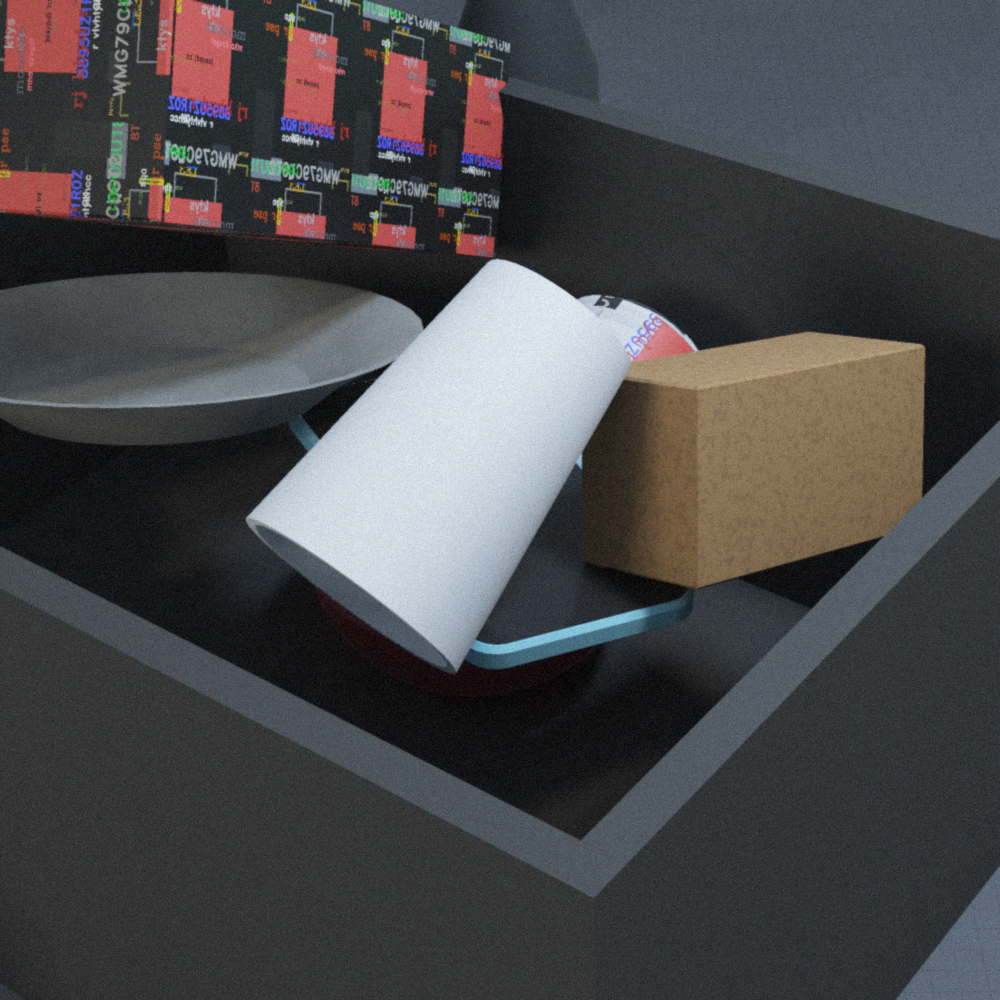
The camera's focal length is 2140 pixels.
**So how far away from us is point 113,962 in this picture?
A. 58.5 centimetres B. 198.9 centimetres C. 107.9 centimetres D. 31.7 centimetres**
A

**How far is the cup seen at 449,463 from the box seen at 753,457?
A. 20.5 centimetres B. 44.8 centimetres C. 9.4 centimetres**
C

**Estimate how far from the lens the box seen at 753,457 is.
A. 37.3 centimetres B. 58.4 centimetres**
B

